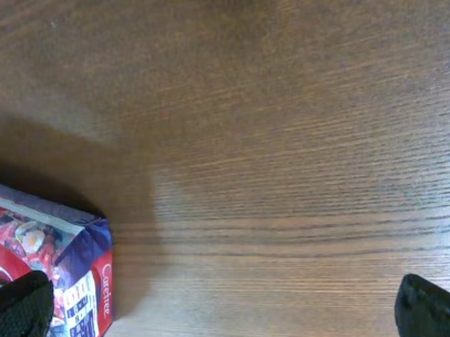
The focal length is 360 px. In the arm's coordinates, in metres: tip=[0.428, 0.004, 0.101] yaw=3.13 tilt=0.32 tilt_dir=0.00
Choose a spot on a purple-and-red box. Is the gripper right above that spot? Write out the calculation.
Purple-and-red box: at (0, 233)
Going straight down, the gripper lands at: (289, 145)
Error right in the image ~ -0.164 m
Error up in the image ~ -0.063 m
Image right, in the arm's axes = (cos(yaw), sin(yaw)) = (cos(3.13), sin(3.13)) = (-1.000, 0.012)
Image up, in the arm's axes = (-sin(yaw), cos(yaw)) = (-0.012, -1.000)
Move = error right * image right + error up * image up = -0.164 * (-1.000, 0.012) + (-0.063) * (-0.012, -1.000) = (0.165, 0.061) m
Target = tip + move = (0.428, 0.004) + (0.165, 0.061) = (0.593, 0.065) m
Distance to move = sqrt(0.165**2 + 0.061**2) = 0.176 m
Lined up (within 0.02 m)? 0.176 >= 0.02, so no
